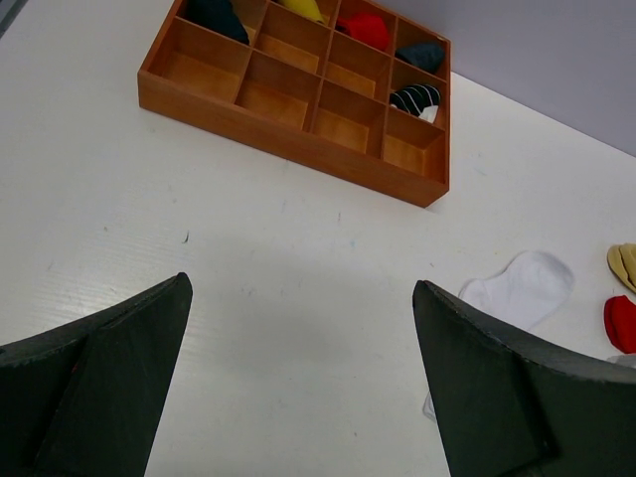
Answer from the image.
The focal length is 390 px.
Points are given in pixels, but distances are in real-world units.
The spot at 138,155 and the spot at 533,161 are 0.561 meters apart.
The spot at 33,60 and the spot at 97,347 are 0.419 meters apart.
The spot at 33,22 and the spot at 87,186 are 0.192 meters apart.
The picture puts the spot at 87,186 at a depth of 0.353 meters.
